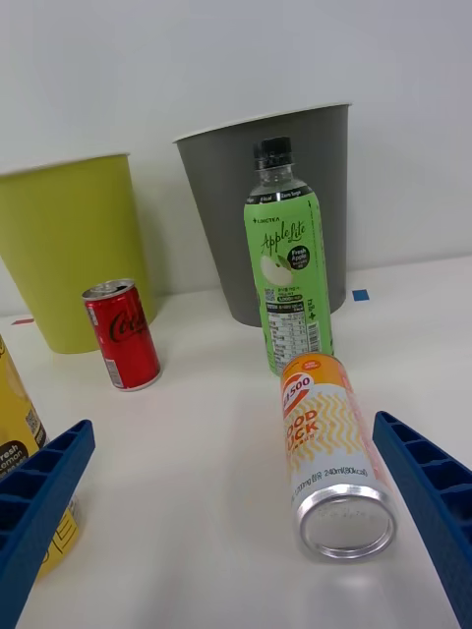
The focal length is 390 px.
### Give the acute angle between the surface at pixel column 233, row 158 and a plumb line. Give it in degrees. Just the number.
11

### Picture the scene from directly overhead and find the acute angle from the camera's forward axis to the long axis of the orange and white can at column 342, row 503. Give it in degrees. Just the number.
7

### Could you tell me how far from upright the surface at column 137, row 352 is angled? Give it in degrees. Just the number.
2

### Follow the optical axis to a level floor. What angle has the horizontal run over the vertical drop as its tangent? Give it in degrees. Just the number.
67

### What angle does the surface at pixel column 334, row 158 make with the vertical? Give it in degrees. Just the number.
7

